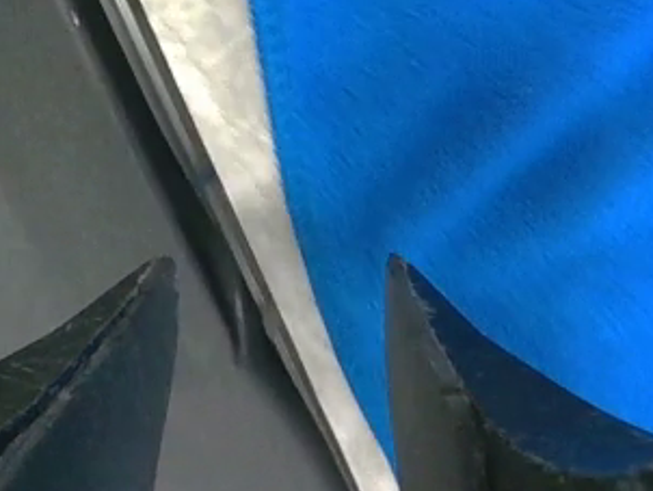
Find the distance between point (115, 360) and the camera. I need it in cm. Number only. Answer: 10.6
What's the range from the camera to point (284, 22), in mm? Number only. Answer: 143
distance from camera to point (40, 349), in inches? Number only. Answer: 4.0
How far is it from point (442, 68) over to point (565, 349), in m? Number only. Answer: 0.058
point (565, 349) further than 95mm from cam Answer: yes
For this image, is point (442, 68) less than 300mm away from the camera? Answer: yes
